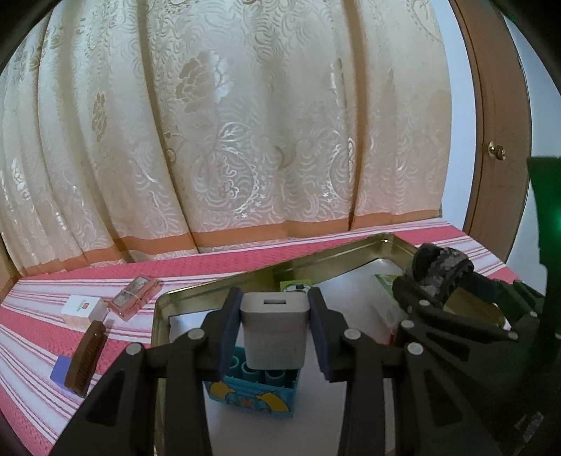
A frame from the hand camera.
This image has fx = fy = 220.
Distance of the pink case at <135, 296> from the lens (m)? 0.226 m
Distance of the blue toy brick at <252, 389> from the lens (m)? 0.110 m
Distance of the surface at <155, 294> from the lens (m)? 0.252 m
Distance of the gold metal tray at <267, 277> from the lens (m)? 0.222 m
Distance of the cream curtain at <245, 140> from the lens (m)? 0.264 m
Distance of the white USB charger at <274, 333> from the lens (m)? 0.108 m
